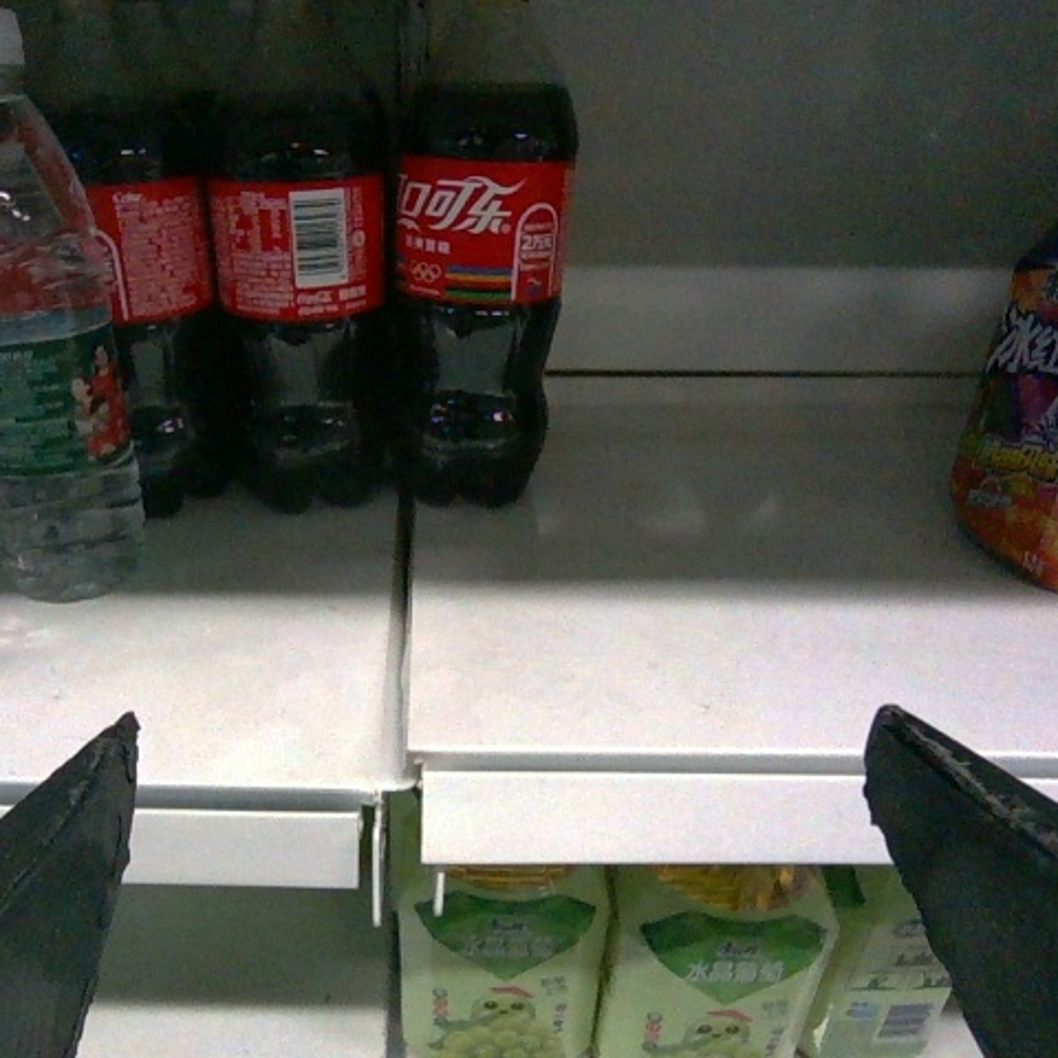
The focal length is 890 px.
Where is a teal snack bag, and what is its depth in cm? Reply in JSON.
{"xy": [719, 948], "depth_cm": 40.2}
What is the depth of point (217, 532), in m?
0.42
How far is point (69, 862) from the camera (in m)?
0.08
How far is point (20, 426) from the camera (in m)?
0.34
